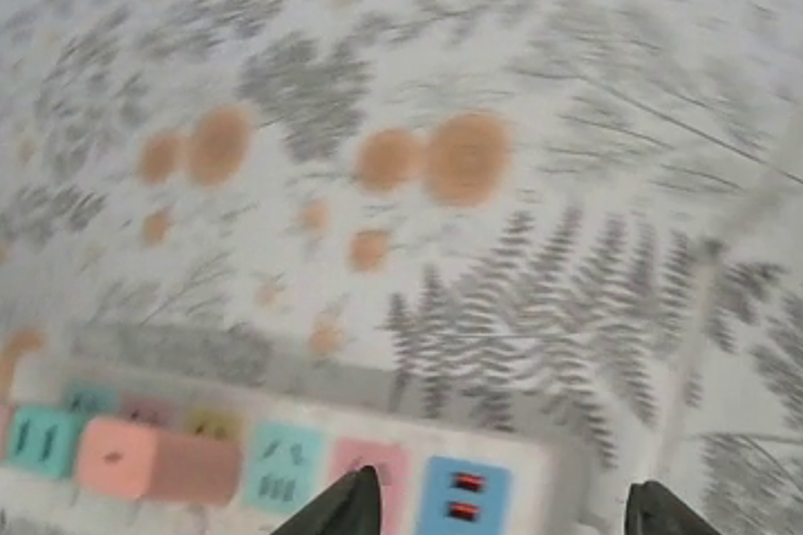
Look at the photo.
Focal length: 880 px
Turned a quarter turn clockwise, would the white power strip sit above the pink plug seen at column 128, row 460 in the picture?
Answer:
No
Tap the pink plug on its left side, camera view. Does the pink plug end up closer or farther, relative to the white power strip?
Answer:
Closer
